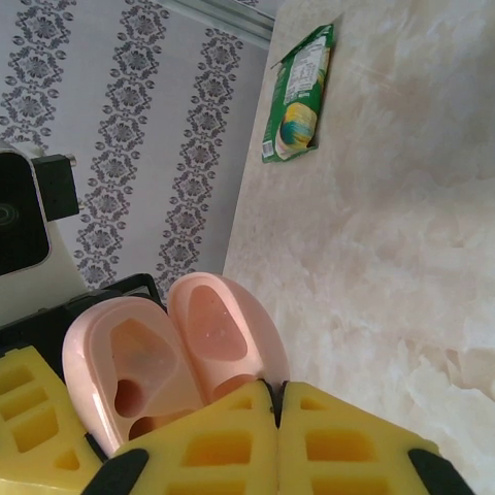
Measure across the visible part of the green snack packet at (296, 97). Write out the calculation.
Physical span: about 14.8 cm
Edges: (287, 160), (306, 38)
Span in pixels = sqrt((306 - 287)^2 + (160 - 38)^2) = 123 px
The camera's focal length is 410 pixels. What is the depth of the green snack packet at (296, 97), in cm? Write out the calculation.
Distance from the camera = focal length * physical span / span in pixels = 410 * 14.8 / 123 = 49.3 cm
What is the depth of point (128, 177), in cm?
67.8
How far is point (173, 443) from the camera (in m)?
0.065
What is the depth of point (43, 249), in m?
0.144
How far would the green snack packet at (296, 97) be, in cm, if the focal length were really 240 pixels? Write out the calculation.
Distance from the camera = focal length * physical span / span in pixels = 240 * 14.8 / 123 = 28.9 cm
